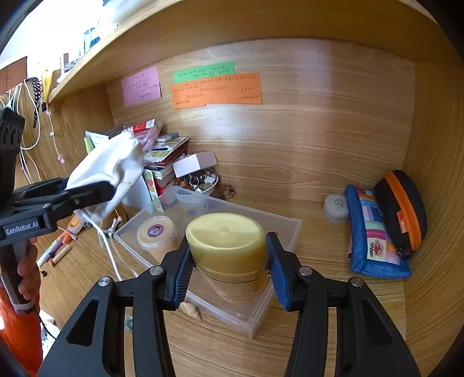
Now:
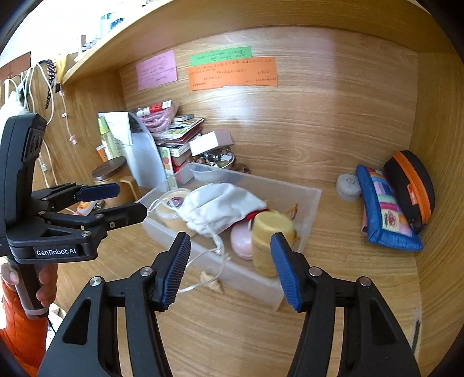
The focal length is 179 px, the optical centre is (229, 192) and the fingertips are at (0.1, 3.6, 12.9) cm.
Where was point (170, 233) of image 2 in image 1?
[148, 265]
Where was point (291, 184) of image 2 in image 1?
[272, 214]
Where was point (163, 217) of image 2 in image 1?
[144, 246]
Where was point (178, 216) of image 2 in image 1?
[159, 246]
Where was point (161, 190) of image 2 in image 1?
[148, 211]
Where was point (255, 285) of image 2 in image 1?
[229, 314]
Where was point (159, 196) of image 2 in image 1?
[143, 221]
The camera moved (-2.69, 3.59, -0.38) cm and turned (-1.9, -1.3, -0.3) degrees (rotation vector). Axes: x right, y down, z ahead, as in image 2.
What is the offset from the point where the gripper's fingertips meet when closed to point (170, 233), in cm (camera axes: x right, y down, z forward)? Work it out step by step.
Same point in image 1: (148, 265)
Lens distortion: too large to triangulate
Depth ≈ 21.3 cm
Right of the camera ≈ -7.4 cm
Down from the camera ≈ 5.1 cm
Offset = (right, down, depth) - fingertips = (-7.4, 5.1, 21.3) - (0.1, 3.6, 12.9) = (-7.5, 1.5, 8.4) cm
Between the fingers? no
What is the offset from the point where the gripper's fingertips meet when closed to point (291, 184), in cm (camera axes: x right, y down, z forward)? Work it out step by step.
Same point in image 1: (272, 214)
Lens distortion: small
With the camera's turn undone = (272, 214) rotated by (1.9, 1.3, 0.3) degrees = (276, 208)
Parallax in y = 208 - 184 = 24 px
Pixels from centre = 208 - 192 = 16 px
Depth = (focal length * move down - pixels from centre * move ahead) / parallax = (179 * 3.59 - 16 * (-0.38)) / 24 = (642.61 - (-6.08)) / 24 = 648.69 / 24 = 27.0 cm
Right of the camera ≈ 9.7 cm
Down from the camera ≈ -1.3 cm
Offset = (right, down, depth) - fingertips = (9.7, -1.3, 27.0) - (0.1, 3.6, 12.9) = (9.6, -4.9, 14.1) cm
Between the fingers? no
